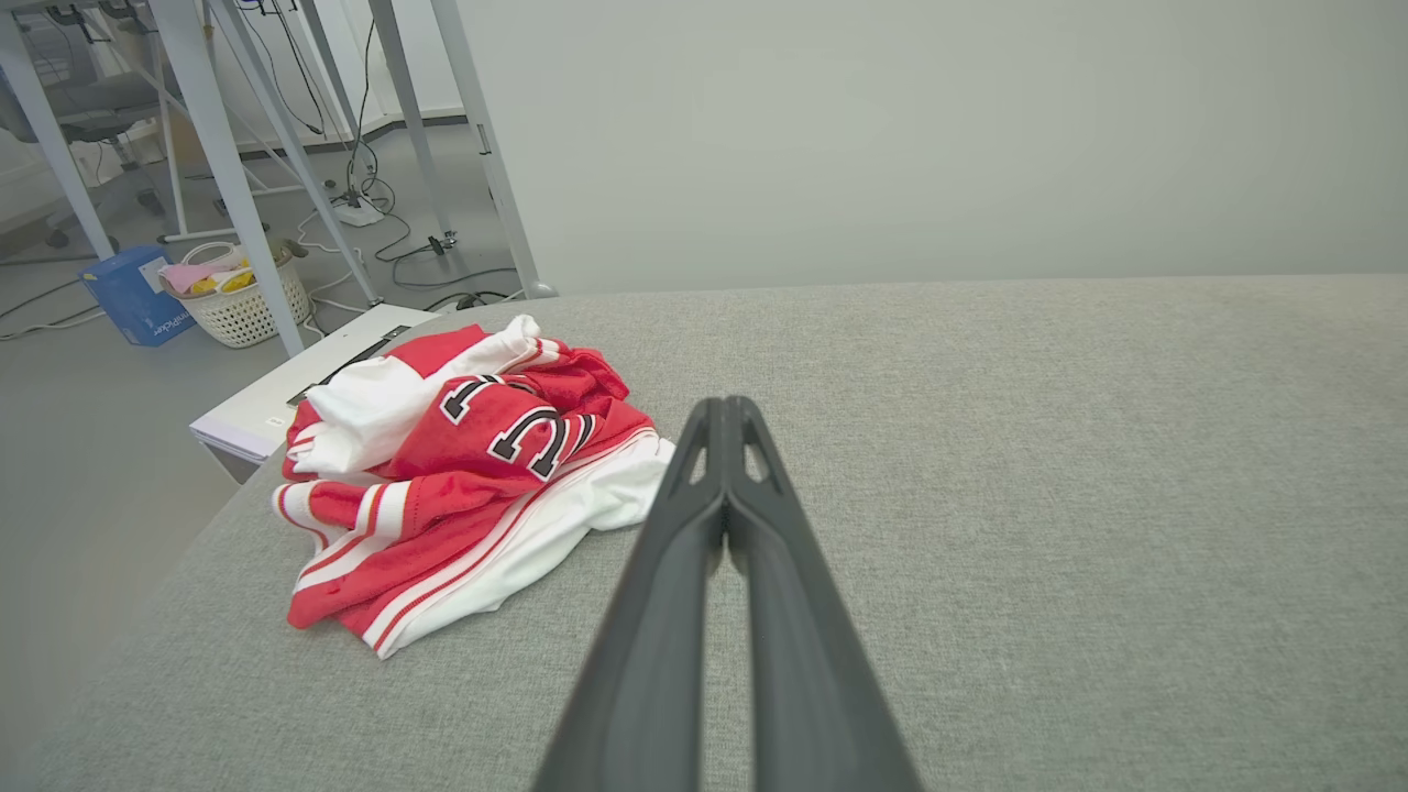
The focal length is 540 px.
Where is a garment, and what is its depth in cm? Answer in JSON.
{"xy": [476, 452], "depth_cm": 24.6}
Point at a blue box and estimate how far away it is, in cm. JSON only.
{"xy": [149, 315], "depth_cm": 118.9}
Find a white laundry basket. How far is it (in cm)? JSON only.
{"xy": [232, 315], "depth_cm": 112.8}
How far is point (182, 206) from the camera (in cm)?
174.7
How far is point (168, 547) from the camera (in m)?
0.757
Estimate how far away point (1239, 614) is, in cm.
20.5
